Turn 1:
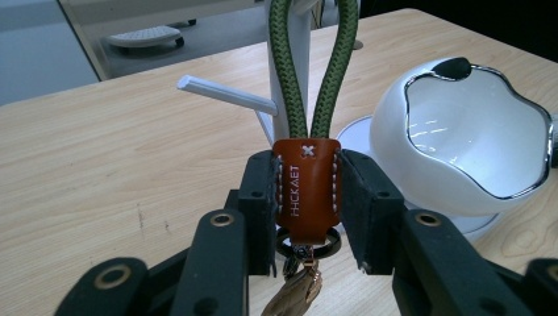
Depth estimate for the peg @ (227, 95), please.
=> The camera is 0.127 m from the peg @ (227, 95).
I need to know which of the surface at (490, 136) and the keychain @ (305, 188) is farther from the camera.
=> That's the surface at (490, 136).
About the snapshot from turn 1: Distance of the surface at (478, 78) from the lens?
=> 0.250 m.
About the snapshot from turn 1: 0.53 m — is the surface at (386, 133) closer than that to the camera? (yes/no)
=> Yes.
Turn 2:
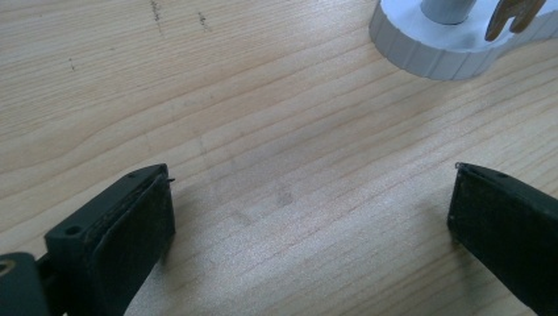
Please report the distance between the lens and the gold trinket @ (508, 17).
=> About 0.098 m from the camera.
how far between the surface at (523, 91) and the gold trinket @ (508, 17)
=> The distance is about 0.038 m.
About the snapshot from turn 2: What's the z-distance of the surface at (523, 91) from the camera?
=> Estimated at 0.120 m.
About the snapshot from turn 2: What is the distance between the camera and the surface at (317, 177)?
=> The depth is 0.103 m.
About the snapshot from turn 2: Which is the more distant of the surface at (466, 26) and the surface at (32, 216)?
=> The surface at (466, 26) sits farther back.
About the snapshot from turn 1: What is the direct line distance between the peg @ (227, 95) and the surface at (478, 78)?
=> ~0.238 m
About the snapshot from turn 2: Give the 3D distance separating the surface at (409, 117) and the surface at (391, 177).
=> Looks like 0.028 m.
